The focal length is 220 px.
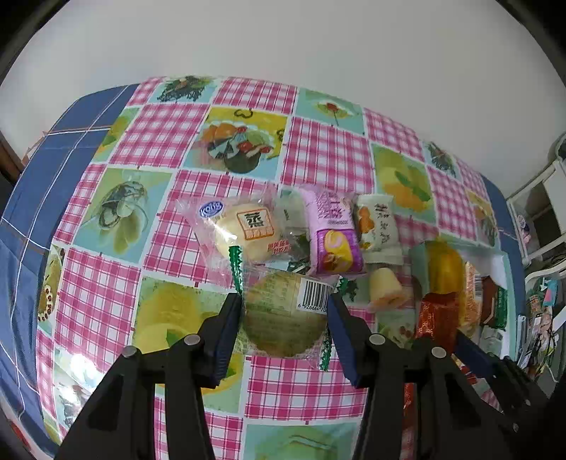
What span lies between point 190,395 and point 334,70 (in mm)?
418

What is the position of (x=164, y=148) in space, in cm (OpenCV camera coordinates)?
(-15.6, -12.5, 23.8)

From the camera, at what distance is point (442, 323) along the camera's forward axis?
0.411ft

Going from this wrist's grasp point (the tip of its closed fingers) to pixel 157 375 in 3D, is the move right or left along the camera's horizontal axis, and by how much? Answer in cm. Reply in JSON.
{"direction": "left", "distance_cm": 4.6}

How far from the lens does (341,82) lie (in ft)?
0.952

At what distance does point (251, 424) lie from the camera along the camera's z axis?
15.2cm

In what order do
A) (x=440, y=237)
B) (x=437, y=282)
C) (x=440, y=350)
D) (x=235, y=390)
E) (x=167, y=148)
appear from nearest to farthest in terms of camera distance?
(x=440, y=350), (x=235, y=390), (x=437, y=282), (x=167, y=148), (x=440, y=237)

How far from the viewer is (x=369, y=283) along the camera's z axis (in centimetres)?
22.2

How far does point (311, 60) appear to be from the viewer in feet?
0.857

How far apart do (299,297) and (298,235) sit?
4.26 inches

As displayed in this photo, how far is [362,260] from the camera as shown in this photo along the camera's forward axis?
0.197m

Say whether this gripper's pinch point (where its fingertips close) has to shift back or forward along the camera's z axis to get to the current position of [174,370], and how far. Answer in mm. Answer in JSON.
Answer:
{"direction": "back", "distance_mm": 74}

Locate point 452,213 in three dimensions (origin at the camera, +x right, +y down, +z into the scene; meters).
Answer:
(0.290, -0.051, 0.285)

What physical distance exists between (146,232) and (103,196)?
0.096 m

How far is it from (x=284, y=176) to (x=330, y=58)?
235 millimetres

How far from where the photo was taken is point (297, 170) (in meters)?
0.255

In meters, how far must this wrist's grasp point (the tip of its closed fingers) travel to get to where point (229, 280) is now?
0.087

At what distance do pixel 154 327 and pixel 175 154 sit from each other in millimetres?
205

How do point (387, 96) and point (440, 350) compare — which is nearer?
point (440, 350)

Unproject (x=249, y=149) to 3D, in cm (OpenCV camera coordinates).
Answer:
(-4.1, -11.8, 25.5)

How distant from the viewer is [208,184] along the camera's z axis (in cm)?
23.3

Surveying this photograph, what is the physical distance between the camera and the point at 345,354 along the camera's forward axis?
0.078 m

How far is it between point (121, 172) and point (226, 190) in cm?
15.5

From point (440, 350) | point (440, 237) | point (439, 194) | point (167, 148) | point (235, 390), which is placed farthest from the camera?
point (439, 194)

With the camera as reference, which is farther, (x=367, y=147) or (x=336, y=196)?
(x=367, y=147)

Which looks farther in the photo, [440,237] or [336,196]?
[440,237]

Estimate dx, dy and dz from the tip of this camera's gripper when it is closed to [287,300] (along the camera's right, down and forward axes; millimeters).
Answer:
(3, -4, -15)
